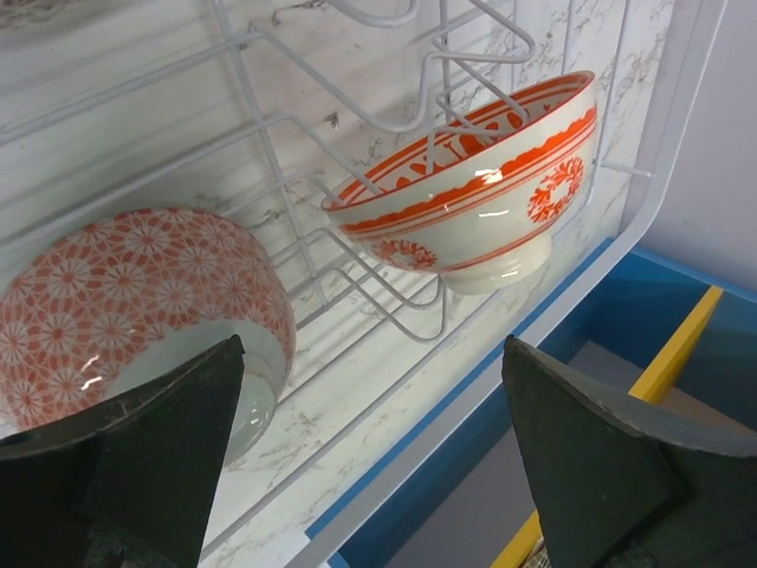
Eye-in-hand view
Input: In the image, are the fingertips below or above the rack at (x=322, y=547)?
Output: Above.
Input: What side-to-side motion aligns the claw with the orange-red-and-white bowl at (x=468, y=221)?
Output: Right by 3.1 centimetres.
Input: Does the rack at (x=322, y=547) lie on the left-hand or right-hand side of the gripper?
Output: Left.
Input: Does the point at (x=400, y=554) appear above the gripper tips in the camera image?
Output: No.
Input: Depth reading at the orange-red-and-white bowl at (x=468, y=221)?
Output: Approximately 14.7 centimetres.
